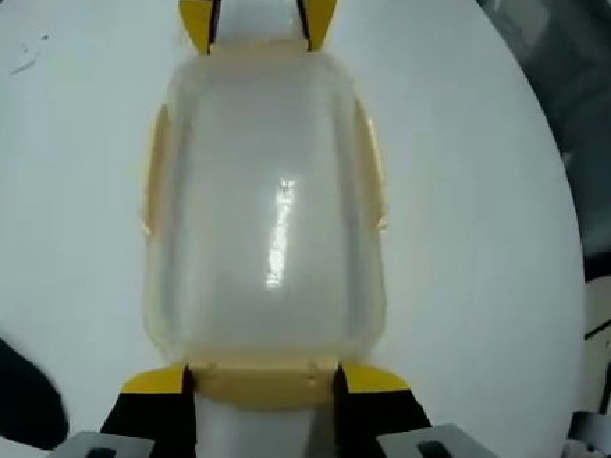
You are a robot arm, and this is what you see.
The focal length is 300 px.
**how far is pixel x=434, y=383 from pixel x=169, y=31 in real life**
34.0 centimetres

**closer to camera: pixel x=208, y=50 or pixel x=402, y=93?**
Pixel x=208, y=50

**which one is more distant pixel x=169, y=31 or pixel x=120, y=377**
Pixel x=169, y=31

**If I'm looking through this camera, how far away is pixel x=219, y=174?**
14.7 centimetres

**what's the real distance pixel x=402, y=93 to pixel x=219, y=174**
14.9 centimetres

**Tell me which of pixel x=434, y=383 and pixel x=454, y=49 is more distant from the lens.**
Pixel x=454, y=49

